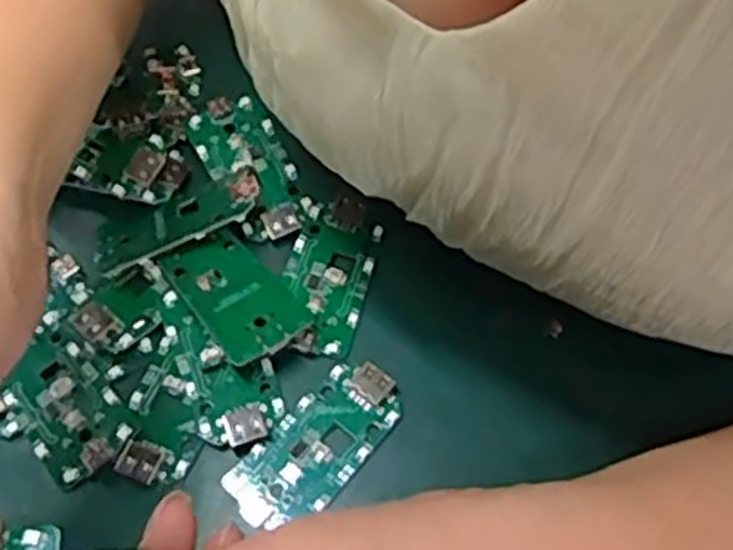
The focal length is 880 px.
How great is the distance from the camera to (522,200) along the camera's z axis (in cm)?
21.3

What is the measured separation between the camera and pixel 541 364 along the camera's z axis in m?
0.307

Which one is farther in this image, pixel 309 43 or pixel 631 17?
pixel 309 43

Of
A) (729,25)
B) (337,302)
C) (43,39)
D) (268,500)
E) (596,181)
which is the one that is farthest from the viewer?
(337,302)

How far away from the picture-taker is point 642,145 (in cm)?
18.5

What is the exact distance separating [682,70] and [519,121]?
38 millimetres

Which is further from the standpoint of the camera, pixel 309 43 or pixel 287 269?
pixel 287 269

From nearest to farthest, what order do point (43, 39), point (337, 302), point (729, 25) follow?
point (729, 25)
point (43, 39)
point (337, 302)

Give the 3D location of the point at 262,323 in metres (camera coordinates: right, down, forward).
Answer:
(-0.035, 0.016, 0.301)

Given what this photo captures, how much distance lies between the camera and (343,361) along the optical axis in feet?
0.998

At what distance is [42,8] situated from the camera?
256 mm

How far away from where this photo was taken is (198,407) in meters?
0.298

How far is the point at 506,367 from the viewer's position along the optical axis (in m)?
0.307

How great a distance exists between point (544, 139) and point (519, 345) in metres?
0.129

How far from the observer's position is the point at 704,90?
0.559ft

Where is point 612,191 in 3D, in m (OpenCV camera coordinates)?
(0.055, -0.019, 0.197)

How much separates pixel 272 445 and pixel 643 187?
0.507 ft

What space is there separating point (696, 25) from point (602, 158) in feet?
0.126

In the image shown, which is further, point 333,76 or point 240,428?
point 240,428

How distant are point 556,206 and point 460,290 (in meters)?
0.116

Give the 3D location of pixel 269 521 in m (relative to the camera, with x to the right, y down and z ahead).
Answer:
(-0.031, 0.078, 0.280)

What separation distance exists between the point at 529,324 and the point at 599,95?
14.5 centimetres

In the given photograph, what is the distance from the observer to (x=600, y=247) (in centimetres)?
21.2
